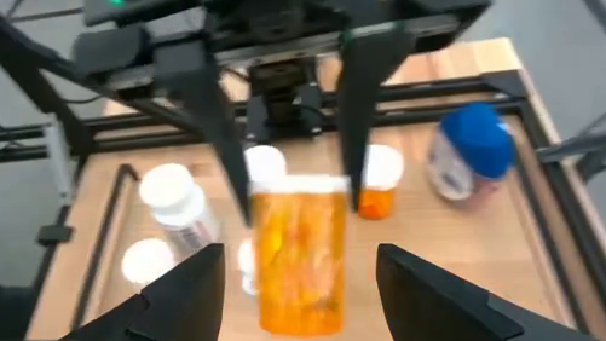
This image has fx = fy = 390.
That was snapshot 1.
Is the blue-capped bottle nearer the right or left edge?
Right.
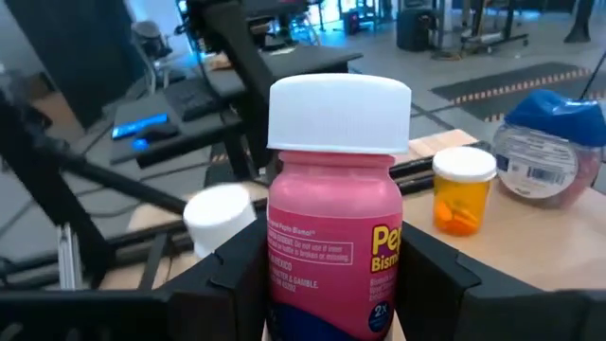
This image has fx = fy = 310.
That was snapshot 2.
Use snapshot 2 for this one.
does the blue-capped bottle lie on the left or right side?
Right.
